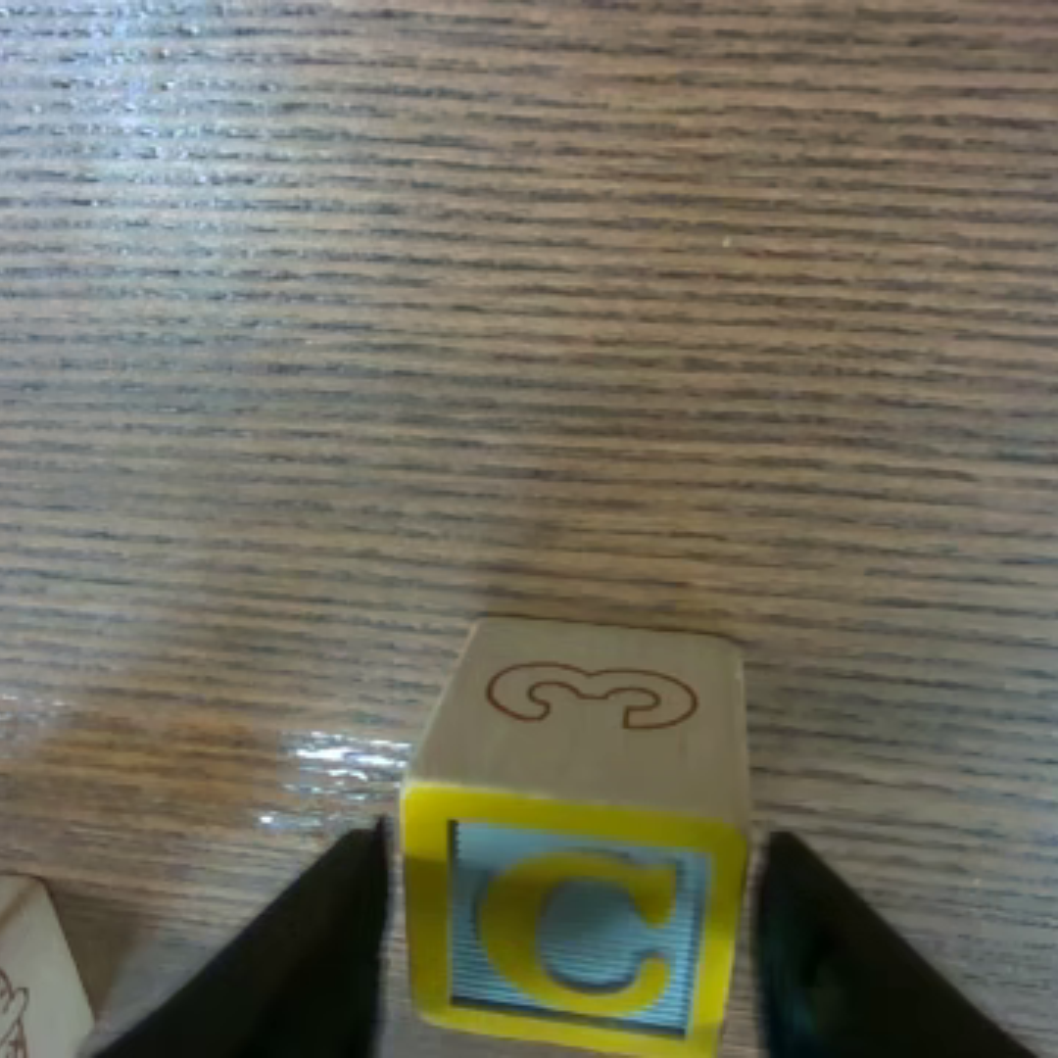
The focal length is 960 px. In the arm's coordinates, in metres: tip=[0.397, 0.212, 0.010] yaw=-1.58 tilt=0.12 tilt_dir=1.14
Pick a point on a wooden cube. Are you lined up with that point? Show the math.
Wooden cube: at (577, 792)
Going straight down, the gripper lands at: (571, 876)
Offset right in the image ≈ 0.002 m
Offset up in the image ≈ 0.017 m
Image right, in the arm's axes = (cos(yaw), sin(yaw)) = (cos(-1.58), sin(-1.58)) = (-0.009, -1.000)
Image up, in the arm's axes = (-sin(yaw), cos(yaw)) = (1.000, -0.009)
Move = offset right × image right + offset up × image up = 0.002 × (-0.009, -1.000) + 0.017 × (1.000, -0.009) = (0.017, -0.002) m
New position = tip + move = (0.397, 0.212) + (0.017, -0.002) = (0.414, 0.210) m
Distance to move = √(0.017² + (-0.002)²) = 0.017 m
Lined up (within 0.02 m)? 0.017 < 0.02, so yes
